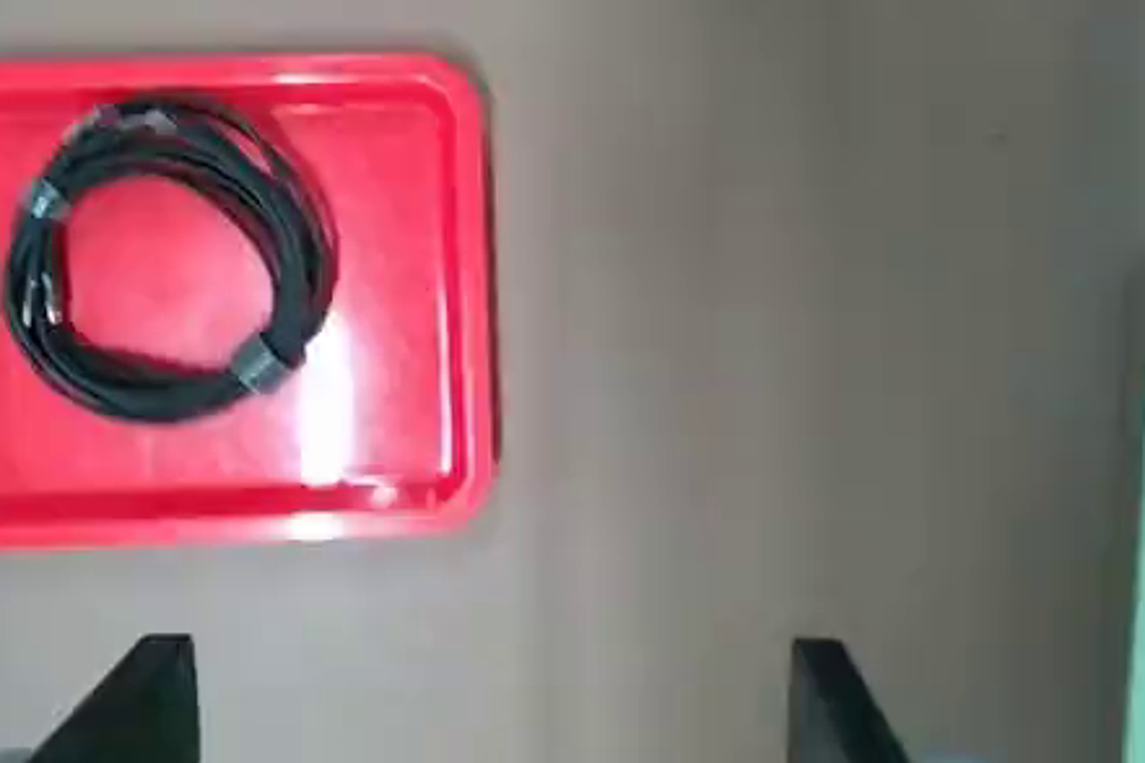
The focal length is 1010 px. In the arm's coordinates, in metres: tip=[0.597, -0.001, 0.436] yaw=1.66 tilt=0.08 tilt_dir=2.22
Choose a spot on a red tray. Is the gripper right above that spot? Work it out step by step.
Red tray: pixel (369, 442)
Going straight down, the gripper lands at: (500, 352)
Offset right in the image ≈ -0.076 m
Offset up in the image ≈ -0.053 m
Image right, in the arm's axes = (cos(yaw), sin(yaw)) = (cos(1.66), sin(1.66)) = (-0.089, 0.996)
Image up, in the arm's axes = (-sin(yaw), cos(yaw)) = (-0.996, -0.089)
Move = offset right × image right + offset up × image up = -0.076 × (-0.089, 0.996) + (-0.053) × (-0.996, -0.089) = (0.060, -0.071) m
Target = tip + move = (0.597, -0.001) + (0.060, -0.071) = (0.657, -0.072) m
Distance to move = √(0.060² + (-0.071)²) = 0.093 m
Lined up (within 0.02 m)? 0.093 ≥ 0.02, so no
